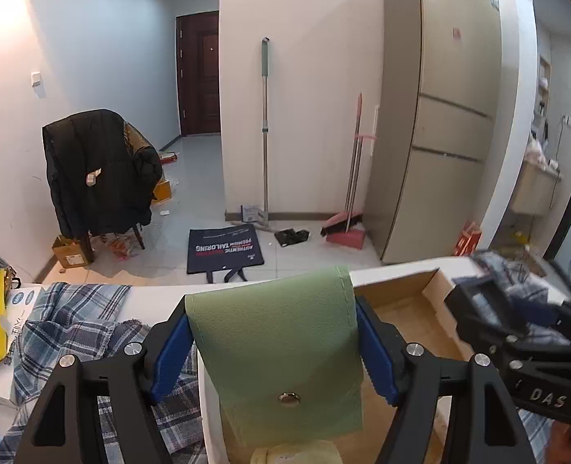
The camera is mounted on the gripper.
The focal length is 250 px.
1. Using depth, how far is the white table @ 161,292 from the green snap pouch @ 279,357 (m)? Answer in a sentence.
The Euclidean distance from the white table @ 161,292 to the green snap pouch @ 279,357 measures 0.21 m.
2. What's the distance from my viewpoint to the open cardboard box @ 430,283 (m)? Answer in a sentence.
The z-distance from the camera to the open cardboard box @ 430,283 is 0.24 m.
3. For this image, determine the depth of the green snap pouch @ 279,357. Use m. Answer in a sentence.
The image puts the green snap pouch @ 279,357 at a depth of 0.10 m.
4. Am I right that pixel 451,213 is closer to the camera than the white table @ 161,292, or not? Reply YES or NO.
NO
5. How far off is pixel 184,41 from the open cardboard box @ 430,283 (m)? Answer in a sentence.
The segment joining the open cardboard box @ 430,283 and pixel 184,41 has a length of 4.37 m.
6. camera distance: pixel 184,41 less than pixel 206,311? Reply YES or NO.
NO
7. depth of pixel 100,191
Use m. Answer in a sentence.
The camera is separated from pixel 100,191 by 0.95 m.
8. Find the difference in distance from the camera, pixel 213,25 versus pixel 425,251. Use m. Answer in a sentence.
The difference in camera distance, pixel 213,25 minus pixel 425,251, is 1.41 m.
